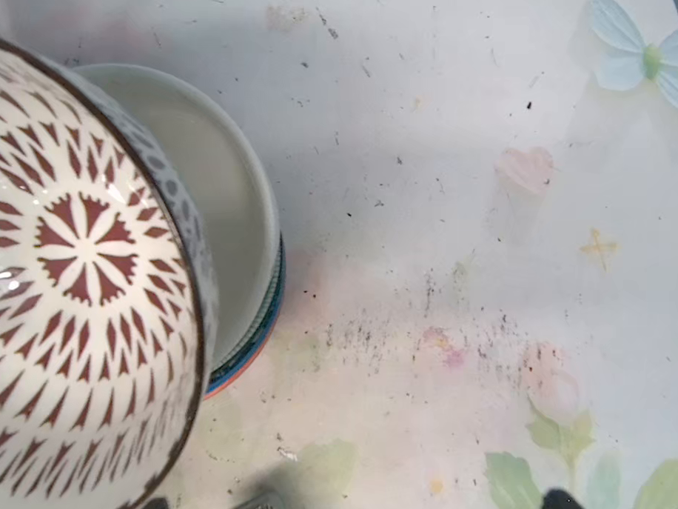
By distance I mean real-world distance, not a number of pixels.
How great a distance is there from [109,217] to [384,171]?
20.4cm

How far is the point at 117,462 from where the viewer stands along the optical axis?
0.442 ft

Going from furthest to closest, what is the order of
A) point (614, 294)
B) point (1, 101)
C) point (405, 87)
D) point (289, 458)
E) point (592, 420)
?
1. point (405, 87)
2. point (614, 294)
3. point (592, 420)
4. point (289, 458)
5. point (1, 101)

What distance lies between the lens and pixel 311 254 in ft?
1.003

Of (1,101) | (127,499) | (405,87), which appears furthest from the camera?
(405,87)

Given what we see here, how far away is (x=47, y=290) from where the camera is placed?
159mm

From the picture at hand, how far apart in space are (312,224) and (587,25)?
0.862 feet

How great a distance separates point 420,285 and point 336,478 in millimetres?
112

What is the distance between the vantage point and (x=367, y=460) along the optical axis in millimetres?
277

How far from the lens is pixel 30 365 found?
6.19 inches

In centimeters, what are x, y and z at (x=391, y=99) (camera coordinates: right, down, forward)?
(3.7, -10.0, 34.1)

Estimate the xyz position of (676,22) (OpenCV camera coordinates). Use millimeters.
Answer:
(269, -173, 385)

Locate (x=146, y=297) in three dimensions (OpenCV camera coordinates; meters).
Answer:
(-0.058, 0.012, 0.153)

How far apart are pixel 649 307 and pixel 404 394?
6.64 inches

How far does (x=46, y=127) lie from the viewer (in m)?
0.145

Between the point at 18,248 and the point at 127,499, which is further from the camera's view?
the point at 18,248

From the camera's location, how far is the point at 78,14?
33.7cm

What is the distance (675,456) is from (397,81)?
0.277 m

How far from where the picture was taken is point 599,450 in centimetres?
29.0

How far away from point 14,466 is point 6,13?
1.012 ft

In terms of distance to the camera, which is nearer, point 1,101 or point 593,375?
point 1,101

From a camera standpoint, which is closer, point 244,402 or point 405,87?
point 244,402

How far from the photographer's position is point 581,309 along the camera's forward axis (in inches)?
12.29
